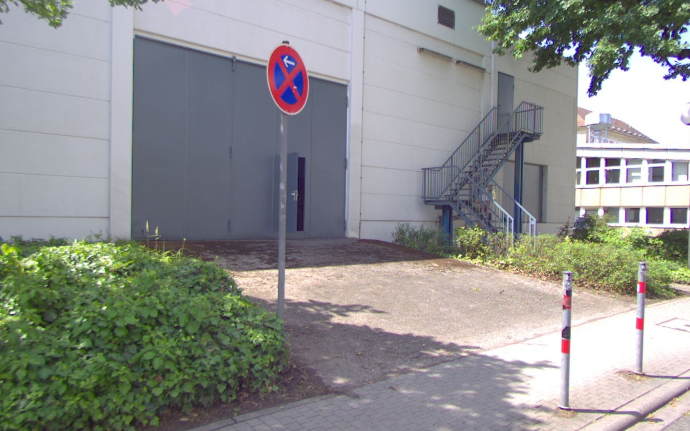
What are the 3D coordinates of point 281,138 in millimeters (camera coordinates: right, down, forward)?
(-1599, -1866, 11997)

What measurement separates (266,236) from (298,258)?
10.0ft

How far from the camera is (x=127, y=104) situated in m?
9.52

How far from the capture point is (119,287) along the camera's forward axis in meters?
3.92

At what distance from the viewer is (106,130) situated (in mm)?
9331

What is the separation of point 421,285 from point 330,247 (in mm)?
3149

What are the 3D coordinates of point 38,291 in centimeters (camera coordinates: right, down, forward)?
(-218, 52, 327)

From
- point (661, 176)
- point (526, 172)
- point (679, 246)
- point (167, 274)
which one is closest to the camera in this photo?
point (167, 274)

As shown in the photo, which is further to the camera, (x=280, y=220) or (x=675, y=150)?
(x=675, y=150)

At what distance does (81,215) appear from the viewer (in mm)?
9027

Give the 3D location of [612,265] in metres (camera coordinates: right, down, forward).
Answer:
(4.83, 0.87, 9.01)

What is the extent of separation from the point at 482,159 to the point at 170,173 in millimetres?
10484

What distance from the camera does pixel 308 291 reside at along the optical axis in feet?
22.1

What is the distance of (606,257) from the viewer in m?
8.92

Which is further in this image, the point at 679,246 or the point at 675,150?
the point at 675,150

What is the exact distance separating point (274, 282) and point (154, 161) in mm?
4651

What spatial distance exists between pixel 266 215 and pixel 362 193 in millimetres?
3164

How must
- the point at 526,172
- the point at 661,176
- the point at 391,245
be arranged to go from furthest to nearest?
the point at 661,176
the point at 526,172
the point at 391,245

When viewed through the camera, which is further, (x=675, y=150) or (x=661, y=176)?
(x=661, y=176)

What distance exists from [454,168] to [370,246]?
6371 mm

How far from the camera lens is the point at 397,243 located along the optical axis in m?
11.9

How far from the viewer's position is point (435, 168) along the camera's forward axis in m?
14.9

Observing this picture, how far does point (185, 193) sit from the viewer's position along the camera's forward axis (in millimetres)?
10428
